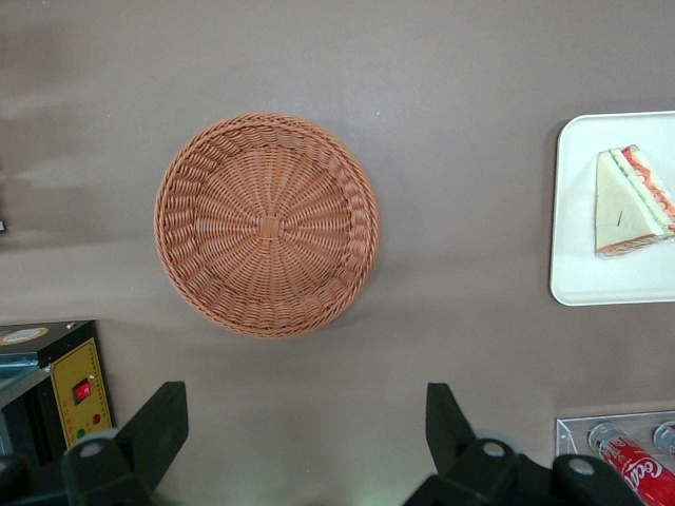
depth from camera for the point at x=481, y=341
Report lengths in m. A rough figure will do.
It's 0.61 m away.
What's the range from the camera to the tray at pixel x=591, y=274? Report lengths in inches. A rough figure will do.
It's 23 in away.
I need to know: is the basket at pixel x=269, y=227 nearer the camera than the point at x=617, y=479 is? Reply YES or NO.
NO
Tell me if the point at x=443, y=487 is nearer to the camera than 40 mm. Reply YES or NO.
NO
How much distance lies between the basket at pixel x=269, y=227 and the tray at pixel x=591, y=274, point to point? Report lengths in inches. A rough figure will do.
Around 18 in, point to point.
